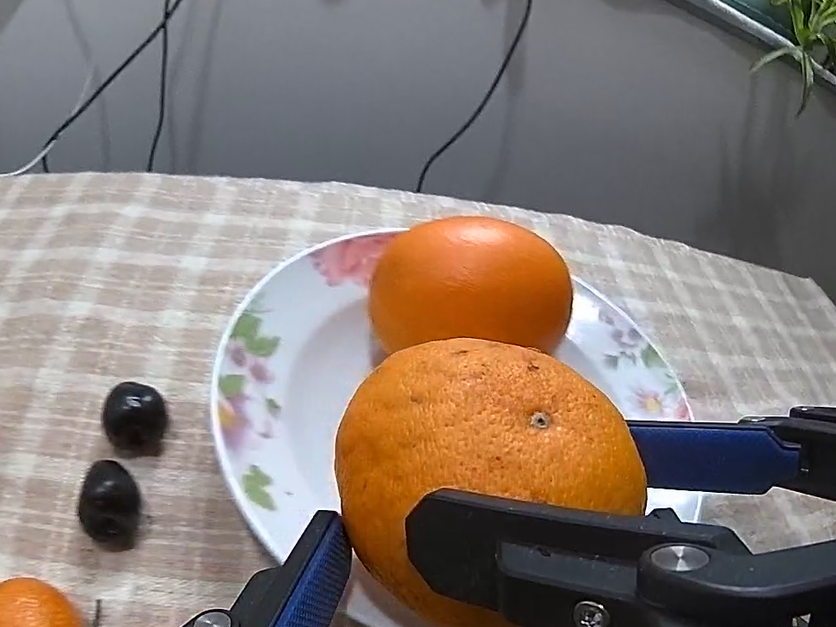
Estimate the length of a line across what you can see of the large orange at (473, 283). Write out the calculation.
True size ≈ 7.3 cm
Opposite edges: (370, 283), (571, 284)
Apparent size = √((571 − 370)² + (284 − 283)²) = 201 px
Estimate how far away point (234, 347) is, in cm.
15.8
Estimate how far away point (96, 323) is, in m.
0.178
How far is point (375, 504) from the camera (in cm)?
9.9
